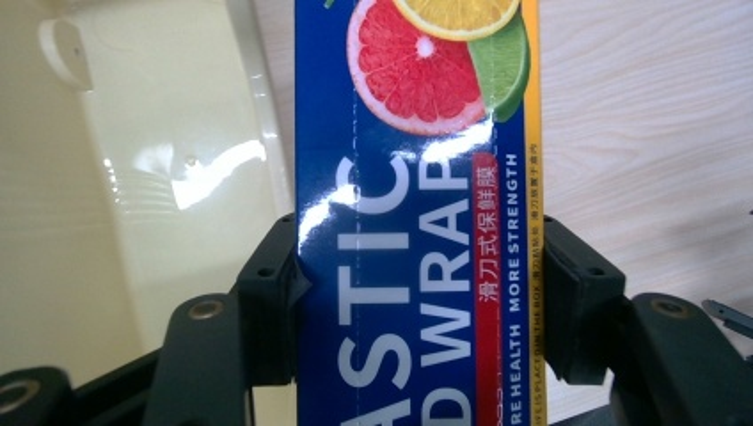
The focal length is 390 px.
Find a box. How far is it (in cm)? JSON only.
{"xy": [420, 103], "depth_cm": 8.3}
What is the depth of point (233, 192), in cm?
32.4
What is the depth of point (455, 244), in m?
0.082
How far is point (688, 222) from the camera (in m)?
0.394
